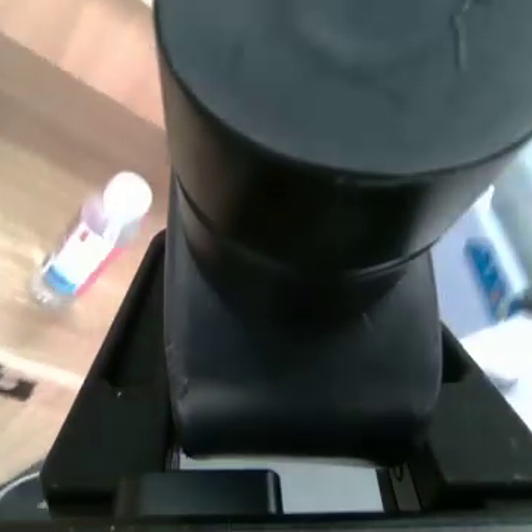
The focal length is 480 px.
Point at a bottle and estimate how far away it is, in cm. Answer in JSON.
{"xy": [90, 241], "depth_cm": 43.7}
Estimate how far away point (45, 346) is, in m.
0.53
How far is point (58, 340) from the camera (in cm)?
54.0
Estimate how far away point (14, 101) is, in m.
0.65
